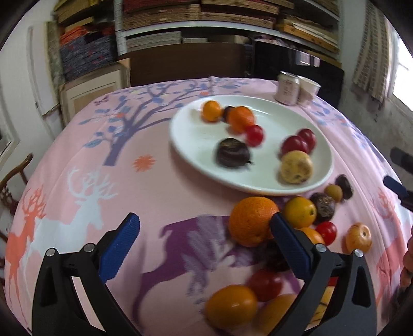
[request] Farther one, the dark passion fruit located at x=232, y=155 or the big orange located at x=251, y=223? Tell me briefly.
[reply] The dark passion fruit, by depth.
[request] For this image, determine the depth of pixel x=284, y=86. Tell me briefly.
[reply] 348 millimetres.
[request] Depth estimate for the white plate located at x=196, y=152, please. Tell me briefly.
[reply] The depth is 212 millimetres.
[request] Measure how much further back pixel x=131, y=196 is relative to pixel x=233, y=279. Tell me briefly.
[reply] Close to 59 millimetres.
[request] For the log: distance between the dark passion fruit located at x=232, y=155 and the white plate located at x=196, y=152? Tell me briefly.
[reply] That's roughly 52 millimetres.
